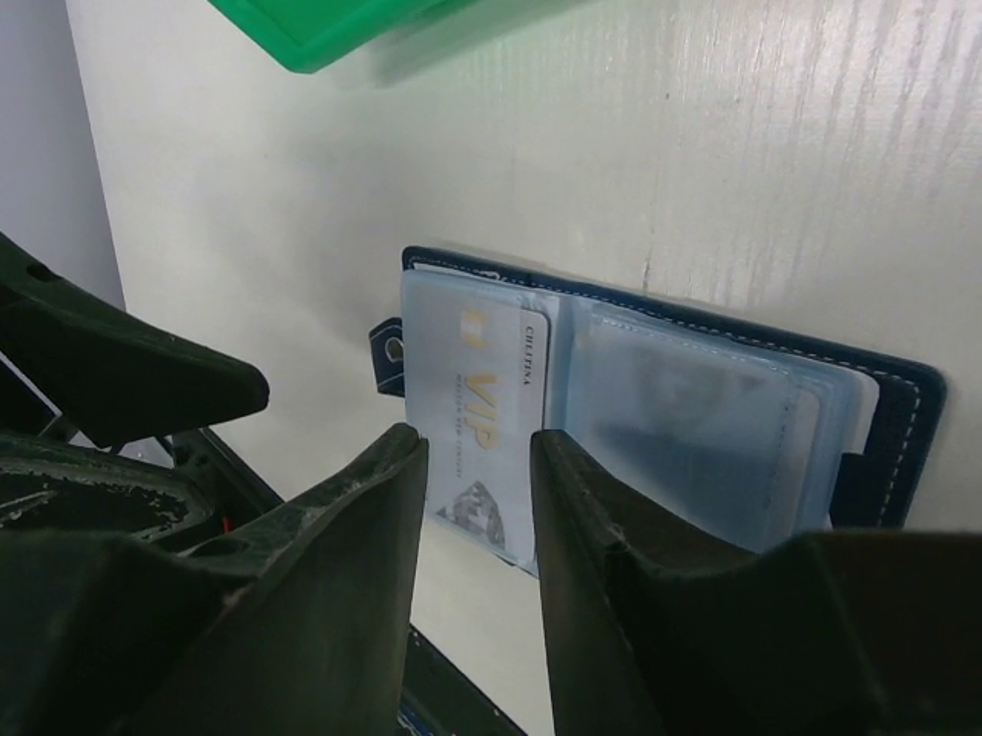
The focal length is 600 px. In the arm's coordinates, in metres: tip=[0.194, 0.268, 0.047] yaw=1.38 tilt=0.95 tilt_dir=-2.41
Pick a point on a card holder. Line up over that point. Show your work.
Card holder: pixel (697, 405)
Going straight down, the gripper lands at: (561, 404)
Gap right in the picture ≈ 0.039 m
Gap up in the picture ≈ 0.013 m
Picture right, in the arm's axes = (cos(yaw), sin(yaw)) = (cos(1.38), sin(1.38)) = (0.190, 0.982)
Picture up, in the arm's axes = (-sin(yaw), cos(yaw)) = (-0.982, 0.190)
Move = gap right · picture right + gap up · picture up = 0.039 · (0.190, 0.982) + 0.013 · (-0.982, 0.190) = (-0.005, 0.041) m
New position = tip + move = (0.194, 0.268) + (-0.005, 0.041) = (0.189, 0.309) m
Length of the move = √((-0.005)² + 0.041²) = 0.041 m
Lined up before moving (within 0.02 m)? 0.041 ≥ 0.02, so no
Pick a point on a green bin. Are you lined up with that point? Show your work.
Green bin: pixel (304, 34)
Going straight down, the gripper lands at: (561, 404)
Gap right in the picture ≈ -0.083 m
Gap up in the picture ≈ 0.099 m
Picture right, in the arm's axes = (cos(yaw), sin(yaw)) = (cos(1.38), sin(1.38)) = (0.190, 0.982)
Picture up, in the arm's axes = (-sin(yaw), cos(yaw)) = (-0.982, 0.190)
Move = gap right · picture right + gap up · picture up = -0.083 · (0.190, 0.982) + 0.099 · (-0.982, 0.190) = (-0.113, -0.063) m
New position = tip + move = (0.194, 0.268) + (-0.113, -0.063) = (0.081, 0.205) m
Length of the move = √((-0.113)² + (-0.063)²) = 0.129 m
Lined up (within 0.02 m)? 0.129 ≥ 0.02, so no
